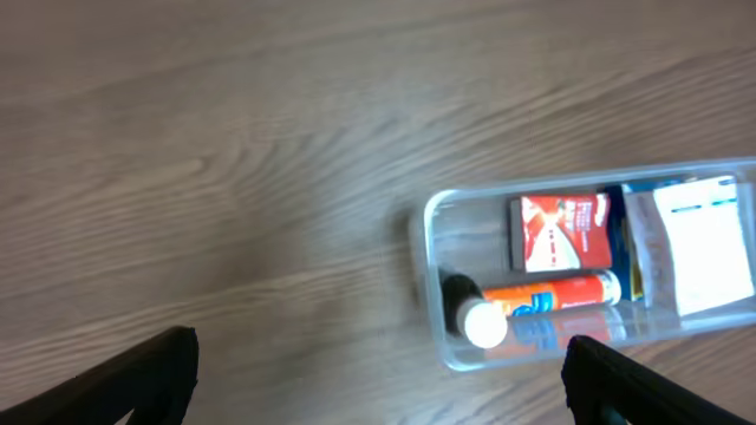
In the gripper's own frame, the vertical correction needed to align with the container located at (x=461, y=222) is 10.3 cm down.
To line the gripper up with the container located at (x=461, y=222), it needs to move 8.0 cm right.
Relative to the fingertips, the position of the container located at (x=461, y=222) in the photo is higher.
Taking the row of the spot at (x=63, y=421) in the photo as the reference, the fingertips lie above it.
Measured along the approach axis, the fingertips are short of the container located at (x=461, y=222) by 26.7 cm.
